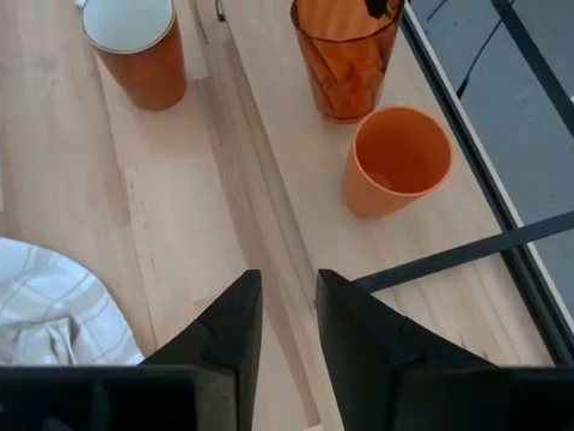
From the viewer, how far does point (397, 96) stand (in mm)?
444

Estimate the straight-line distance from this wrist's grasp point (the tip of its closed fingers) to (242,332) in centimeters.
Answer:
4.1

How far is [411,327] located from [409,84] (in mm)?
425

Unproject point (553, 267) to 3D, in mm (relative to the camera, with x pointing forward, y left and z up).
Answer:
(1328, -864, -170)

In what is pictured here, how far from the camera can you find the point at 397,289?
0.429m

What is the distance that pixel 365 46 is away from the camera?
0.312m

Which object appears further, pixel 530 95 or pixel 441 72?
pixel 530 95

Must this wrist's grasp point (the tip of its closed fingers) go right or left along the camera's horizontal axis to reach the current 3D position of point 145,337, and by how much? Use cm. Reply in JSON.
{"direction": "left", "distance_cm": 15.0}

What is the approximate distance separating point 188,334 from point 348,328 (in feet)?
0.116

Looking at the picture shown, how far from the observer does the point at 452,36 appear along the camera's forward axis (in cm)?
159.8

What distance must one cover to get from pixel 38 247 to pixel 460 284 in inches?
18.22

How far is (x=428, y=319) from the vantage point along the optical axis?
422 millimetres

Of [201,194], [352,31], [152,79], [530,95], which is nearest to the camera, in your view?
[352,31]

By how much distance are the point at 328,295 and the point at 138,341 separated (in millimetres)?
354

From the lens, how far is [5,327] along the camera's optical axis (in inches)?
14.16

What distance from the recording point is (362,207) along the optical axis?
373 millimetres

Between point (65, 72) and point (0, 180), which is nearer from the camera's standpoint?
point (0, 180)

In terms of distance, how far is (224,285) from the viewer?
417mm

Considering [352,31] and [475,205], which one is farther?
[475,205]

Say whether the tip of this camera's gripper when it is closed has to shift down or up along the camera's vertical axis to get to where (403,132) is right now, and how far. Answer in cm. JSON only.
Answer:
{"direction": "up", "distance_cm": 9.1}

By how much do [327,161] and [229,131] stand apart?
13.2 centimetres

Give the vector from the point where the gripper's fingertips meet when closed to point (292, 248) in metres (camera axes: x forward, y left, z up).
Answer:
(0.326, -0.003, -0.017)

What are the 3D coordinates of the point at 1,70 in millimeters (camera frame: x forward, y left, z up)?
(480, 372, 190)

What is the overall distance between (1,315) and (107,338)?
0.337 feet

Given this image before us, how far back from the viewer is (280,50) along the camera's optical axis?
461 millimetres

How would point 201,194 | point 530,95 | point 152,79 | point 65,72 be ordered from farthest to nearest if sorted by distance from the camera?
1. point 530,95
2. point 65,72
3. point 201,194
4. point 152,79

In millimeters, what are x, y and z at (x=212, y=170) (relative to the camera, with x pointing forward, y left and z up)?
(456, 89, 53)
